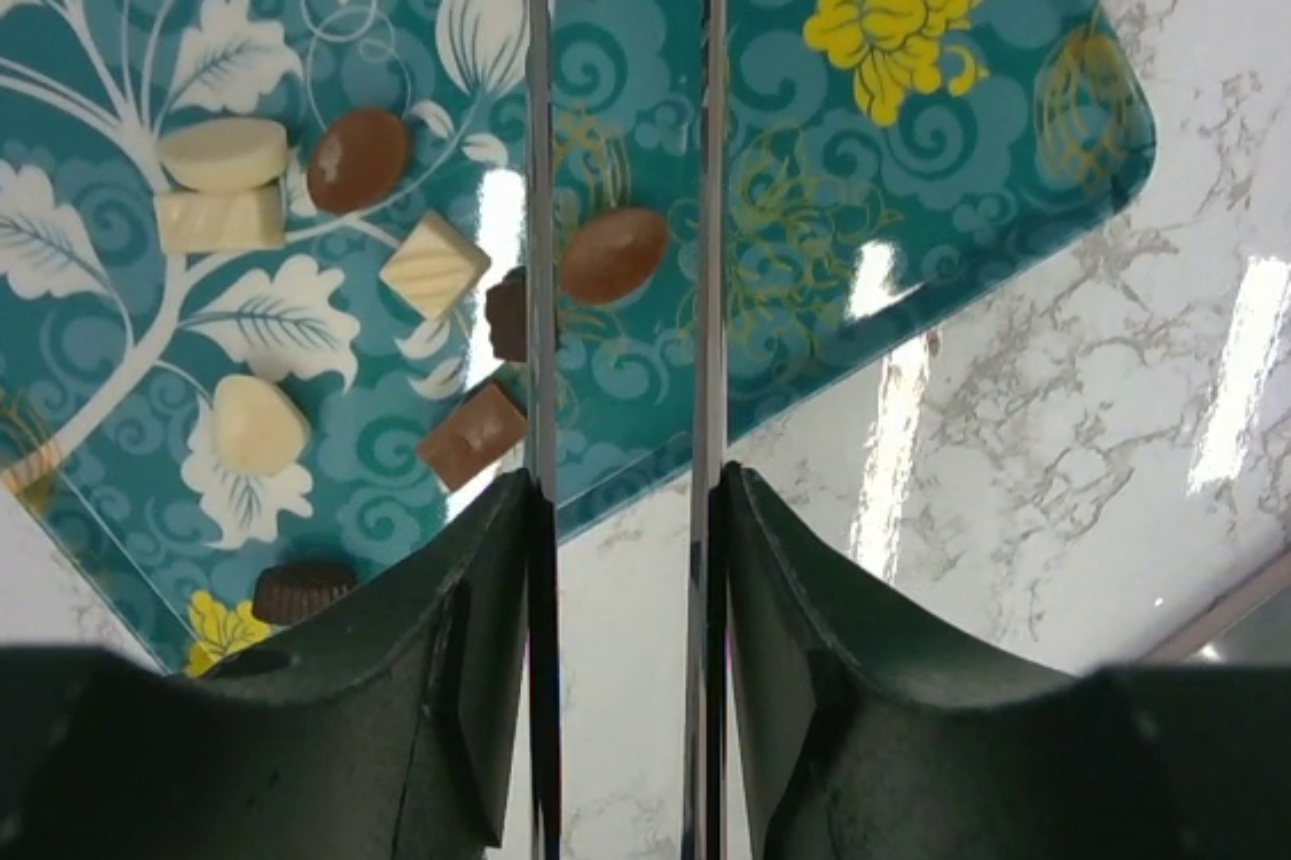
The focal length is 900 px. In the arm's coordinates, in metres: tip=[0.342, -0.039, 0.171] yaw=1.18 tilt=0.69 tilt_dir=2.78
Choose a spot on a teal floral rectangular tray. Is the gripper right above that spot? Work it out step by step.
Teal floral rectangular tray: at (939, 118)
Where the gripper would land: (641, 348)
Offset right in the picture ≈ 0.094 m
Offset up in the picture ≈ 0.074 m
Picture right, in the arm's axes = (cos(yaw), sin(yaw)) = (cos(1.18), sin(1.18)) = (0.381, 0.925)
Picture up, in the arm's axes = (-sin(yaw), cos(yaw)) = (-0.925, 0.381)
Move = offset right × picture right + offset up × picture up = 0.094 × (0.381, 0.925) + 0.074 × (-0.925, 0.381) = (-0.033, 0.115) m
New position = tip + move = (0.342, -0.039) + (-0.033, 0.115) = (0.309, 0.076) m
Length of the move = √((-0.033)² + 0.115²) = 0.120 m
Lined up (within 0.02 m)? 0.120 ≥ 0.02, so no
